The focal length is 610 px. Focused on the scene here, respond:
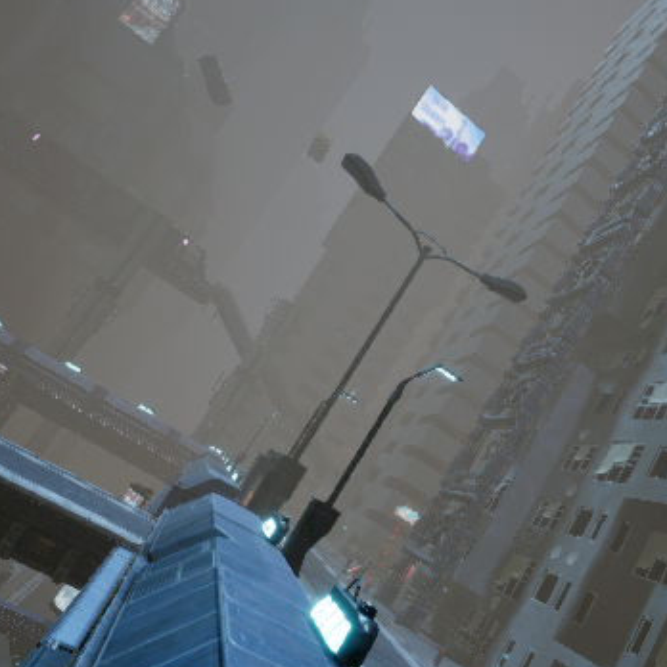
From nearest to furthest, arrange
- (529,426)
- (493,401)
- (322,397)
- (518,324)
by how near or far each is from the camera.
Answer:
(529,426) < (493,401) < (518,324) < (322,397)

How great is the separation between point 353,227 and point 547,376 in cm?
5429

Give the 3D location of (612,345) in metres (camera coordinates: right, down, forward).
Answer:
(14.49, 0.60, 30.33)

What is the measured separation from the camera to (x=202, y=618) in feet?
14.7

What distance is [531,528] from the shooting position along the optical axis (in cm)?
2562

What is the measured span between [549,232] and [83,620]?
165ft

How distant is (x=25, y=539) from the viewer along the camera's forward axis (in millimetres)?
15256

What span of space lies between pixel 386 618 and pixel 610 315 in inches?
711

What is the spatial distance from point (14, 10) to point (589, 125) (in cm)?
6425

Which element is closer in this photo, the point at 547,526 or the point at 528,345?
the point at 547,526

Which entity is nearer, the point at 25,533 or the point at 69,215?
the point at 25,533

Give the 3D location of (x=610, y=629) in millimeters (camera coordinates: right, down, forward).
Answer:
(9952, 10638, 19443)

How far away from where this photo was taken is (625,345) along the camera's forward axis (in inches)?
1161

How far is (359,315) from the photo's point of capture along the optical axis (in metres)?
81.2

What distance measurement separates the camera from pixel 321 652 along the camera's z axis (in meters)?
4.74

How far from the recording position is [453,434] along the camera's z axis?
163 ft

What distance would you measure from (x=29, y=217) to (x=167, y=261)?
57.0 ft

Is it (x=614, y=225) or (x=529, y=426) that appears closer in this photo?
(x=529, y=426)

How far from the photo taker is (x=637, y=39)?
65.9 meters

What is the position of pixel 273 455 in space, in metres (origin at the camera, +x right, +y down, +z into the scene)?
(-2.51, 5.38, 26.89)

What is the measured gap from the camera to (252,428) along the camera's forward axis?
244 feet

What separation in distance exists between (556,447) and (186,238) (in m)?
47.1

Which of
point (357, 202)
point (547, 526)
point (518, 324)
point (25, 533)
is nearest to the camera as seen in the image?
point (25, 533)
